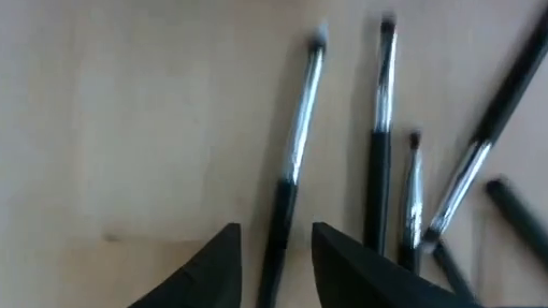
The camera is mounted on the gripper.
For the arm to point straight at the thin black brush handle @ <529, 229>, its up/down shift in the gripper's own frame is 2 mm up.
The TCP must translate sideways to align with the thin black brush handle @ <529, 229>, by 80 mm right.
